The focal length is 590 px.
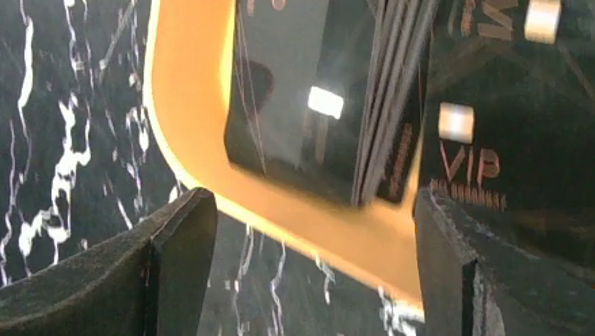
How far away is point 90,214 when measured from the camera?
318 mm

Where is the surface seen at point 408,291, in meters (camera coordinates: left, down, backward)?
(-0.032, 0.036, -0.171)

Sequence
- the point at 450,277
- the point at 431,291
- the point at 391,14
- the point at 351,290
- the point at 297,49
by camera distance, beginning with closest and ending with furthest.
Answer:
the point at 450,277, the point at 431,291, the point at 391,14, the point at 297,49, the point at 351,290

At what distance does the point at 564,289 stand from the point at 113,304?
0.061m

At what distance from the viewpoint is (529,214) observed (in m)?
0.172

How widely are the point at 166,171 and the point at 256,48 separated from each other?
0.098m

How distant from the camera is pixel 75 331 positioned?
0.071m

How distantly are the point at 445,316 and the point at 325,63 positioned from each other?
0.104m

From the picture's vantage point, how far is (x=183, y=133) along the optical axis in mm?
211

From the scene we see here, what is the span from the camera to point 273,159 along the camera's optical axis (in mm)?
209

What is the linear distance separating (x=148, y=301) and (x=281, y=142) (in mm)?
113

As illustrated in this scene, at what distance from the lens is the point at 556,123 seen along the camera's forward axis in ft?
0.529

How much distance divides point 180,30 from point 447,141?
0.097 metres

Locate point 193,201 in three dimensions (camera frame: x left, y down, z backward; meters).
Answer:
(0.023, 0.007, -0.133)

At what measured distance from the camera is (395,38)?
0.567 ft

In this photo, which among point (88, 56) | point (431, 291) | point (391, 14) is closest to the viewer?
point (431, 291)

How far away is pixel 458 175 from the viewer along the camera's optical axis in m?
0.182

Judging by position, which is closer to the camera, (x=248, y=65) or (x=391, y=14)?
(x=391, y=14)

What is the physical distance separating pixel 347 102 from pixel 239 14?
0.050 metres

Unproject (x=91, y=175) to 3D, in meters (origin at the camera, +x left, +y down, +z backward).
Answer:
(0.105, 0.003, -0.310)

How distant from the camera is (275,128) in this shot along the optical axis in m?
0.205

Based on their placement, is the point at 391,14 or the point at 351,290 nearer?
the point at 391,14
